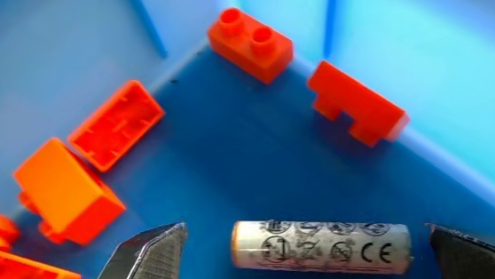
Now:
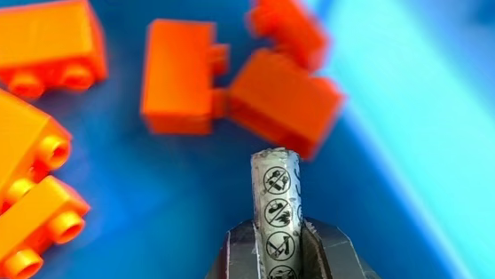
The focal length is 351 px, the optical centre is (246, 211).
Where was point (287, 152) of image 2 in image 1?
moved
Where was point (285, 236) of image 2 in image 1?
moved
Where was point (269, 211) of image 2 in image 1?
moved
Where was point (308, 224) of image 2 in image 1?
on the gripper
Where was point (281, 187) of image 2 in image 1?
moved
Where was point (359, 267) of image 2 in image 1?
on the gripper
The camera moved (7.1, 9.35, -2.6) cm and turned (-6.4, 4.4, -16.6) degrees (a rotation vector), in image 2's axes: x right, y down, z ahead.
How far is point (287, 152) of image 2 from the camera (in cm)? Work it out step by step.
Same point in image 1: it moved, so can't triangulate
Depth: about 9.8 cm
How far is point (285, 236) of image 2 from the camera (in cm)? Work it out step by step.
Same point in image 1: it moved, so can't triangulate
Depth: about 8.8 cm
